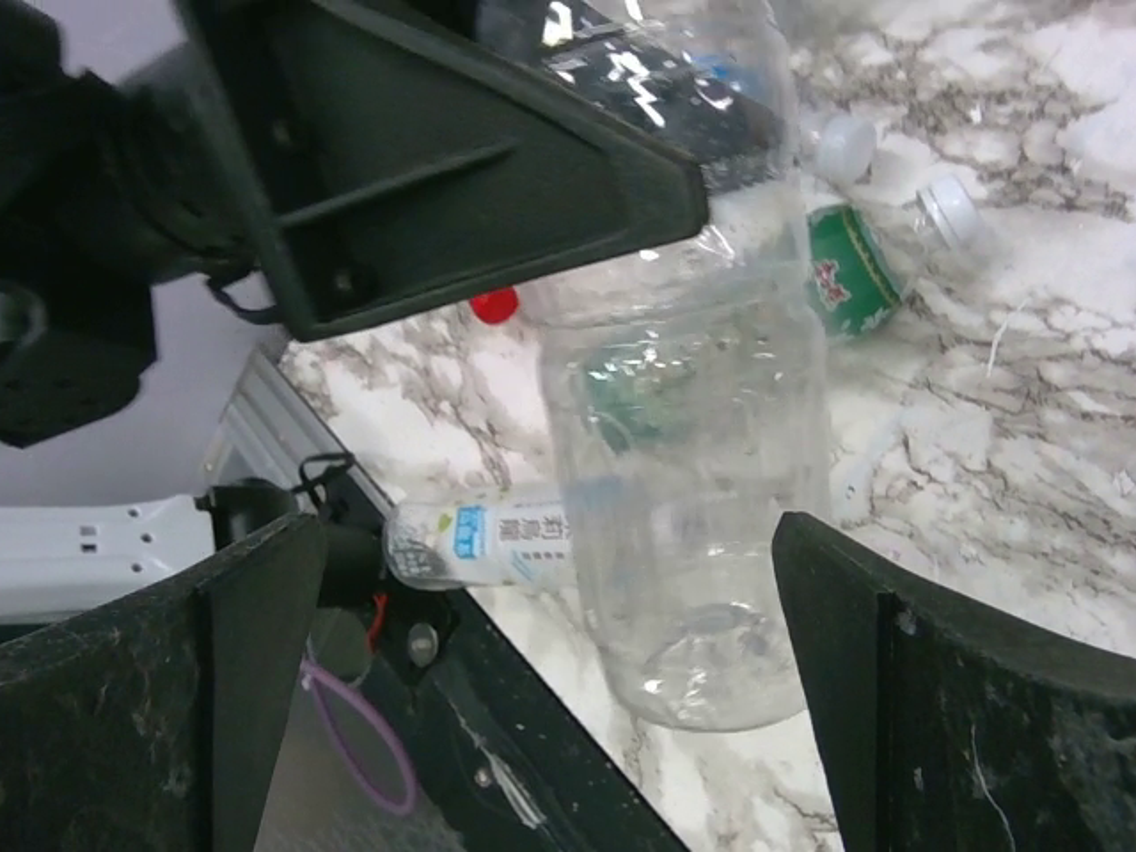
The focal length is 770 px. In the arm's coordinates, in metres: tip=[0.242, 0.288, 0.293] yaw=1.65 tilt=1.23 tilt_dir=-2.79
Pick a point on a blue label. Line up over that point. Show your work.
Blue label: at (471, 515)
Where the gripper would land: (919, 586)
Offset right in the image ≈ -0.235 m
Offset up in the image ≈ 0.051 m
Image right, in the arm's axes = (cos(yaw), sin(yaw)) = (cos(1.65), sin(1.65)) = (-0.079, 0.997)
Image up, in the arm's axes = (-sin(yaw), cos(yaw)) = (-0.997, -0.079)
Move = offset right · image right + offset up · image up = -0.235 · (-0.079, 0.997) + 0.051 · (-0.997, -0.079) = (-0.032, -0.238) m
Goal = tip + move = (0.242, 0.288) + (-0.032, -0.238) = (0.210, 0.050) m
Length of the move = √((-0.032)² + (-0.238)²) = 0.240 m
Already lined up (within 0.02 m)? 0.240 ≥ 0.02, so no
